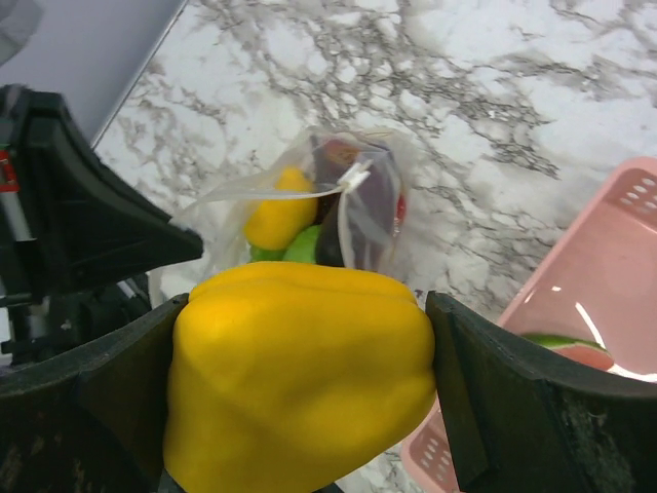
1. Please determine whether point (x=638, y=168) is closer to the camera than point (x=584, y=201).
yes
2. Looking at this photo, what's the depth of point (x=119, y=448)? A rough figure will do. Answer in a sentence.
The camera is 88 millimetres from point (x=119, y=448).
3. Need depth of point (x=375, y=342) from the camera. A rough figure will do. Tell me briefly.
Close to 115 millimetres.
4. What is the distance between the camera and point (x=528, y=389)? A rough figure will do. Answer in a sentence.
Its depth is about 71 millimetres.
5. What distance separates point (x=584, y=201) from point (x=375, y=342)? A rough figure will do. Tell me briefly.
Approximately 343 millimetres.
6. Find the distance between point (x=393, y=46) and the camera. A rough figure will do. Tell me briefly.
Looks like 455 millimetres.
7. Is point (x=309, y=37) less than 700 millimetres out from the lens?
yes
